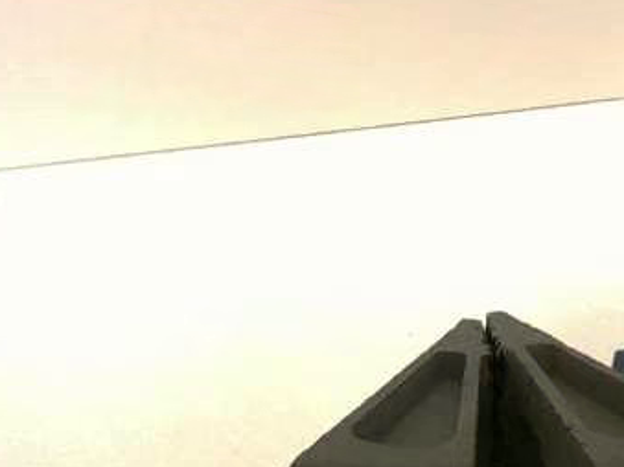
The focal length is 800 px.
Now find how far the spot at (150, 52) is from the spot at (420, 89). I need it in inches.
around 8.9 in
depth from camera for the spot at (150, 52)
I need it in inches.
around 26.1 in
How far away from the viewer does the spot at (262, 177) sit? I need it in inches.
around 27.2 in
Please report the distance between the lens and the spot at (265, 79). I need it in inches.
around 26.8 in
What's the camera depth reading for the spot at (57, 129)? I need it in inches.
around 28.1 in
